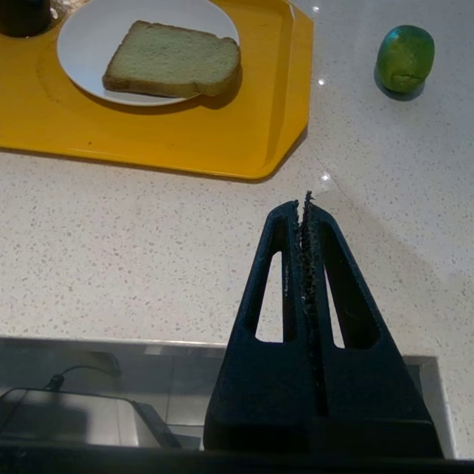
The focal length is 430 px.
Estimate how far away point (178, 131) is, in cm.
44.8
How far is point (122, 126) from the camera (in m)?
0.444
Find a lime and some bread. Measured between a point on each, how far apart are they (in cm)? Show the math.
Lime: pixel (406, 50), depth: about 46.1 cm
Bread: pixel (172, 61), depth: about 45.2 cm
Offset in the image plane: about 25.4 cm
Depth offset = 46.1 - 45.2 = 0.9 cm
Total distance = sqrt(offset in the image plane^2 + depth offset^2) = sqrt(25.4^2 + 0.9^2) = 25.4 cm
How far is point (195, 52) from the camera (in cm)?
46.1
